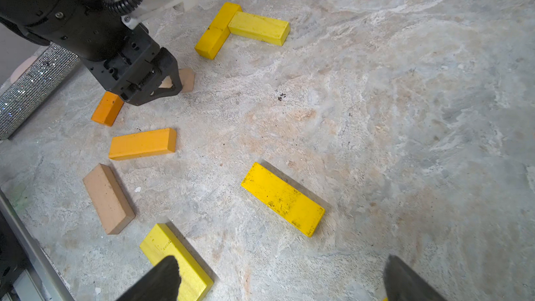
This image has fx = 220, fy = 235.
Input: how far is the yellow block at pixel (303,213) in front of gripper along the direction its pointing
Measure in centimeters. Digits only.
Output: 10.5
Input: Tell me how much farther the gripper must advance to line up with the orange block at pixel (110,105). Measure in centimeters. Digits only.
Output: 25.8
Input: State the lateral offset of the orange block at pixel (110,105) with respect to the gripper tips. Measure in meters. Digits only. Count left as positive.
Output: +0.258
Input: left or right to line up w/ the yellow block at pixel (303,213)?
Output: right
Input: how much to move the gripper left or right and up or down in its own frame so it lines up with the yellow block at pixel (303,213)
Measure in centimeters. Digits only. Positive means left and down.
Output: (-2.4, +7.3)
